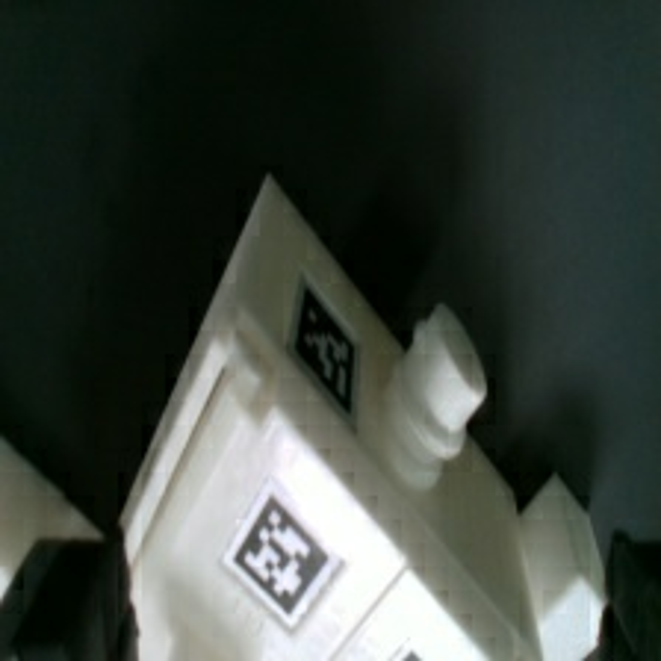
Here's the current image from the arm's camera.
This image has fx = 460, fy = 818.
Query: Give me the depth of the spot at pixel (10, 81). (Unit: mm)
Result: 157 millimetres
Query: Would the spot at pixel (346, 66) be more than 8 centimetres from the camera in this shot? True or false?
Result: true
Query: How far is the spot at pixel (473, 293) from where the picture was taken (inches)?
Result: 6.4 inches
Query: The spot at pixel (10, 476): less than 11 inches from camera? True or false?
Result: true
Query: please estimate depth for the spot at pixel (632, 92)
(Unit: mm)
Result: 139 millimetres
